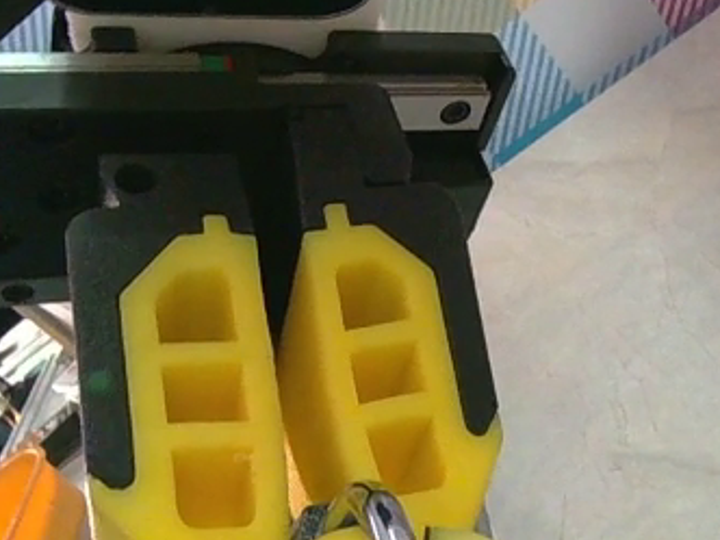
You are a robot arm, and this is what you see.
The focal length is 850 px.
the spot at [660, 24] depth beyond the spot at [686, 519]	32.7 centimeters
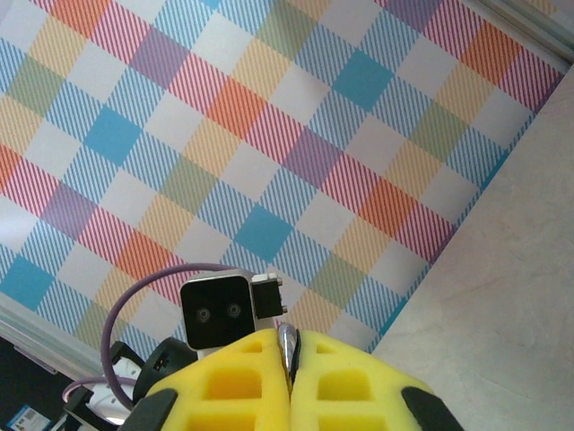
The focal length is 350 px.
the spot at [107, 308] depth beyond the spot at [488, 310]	25.8 centimeters
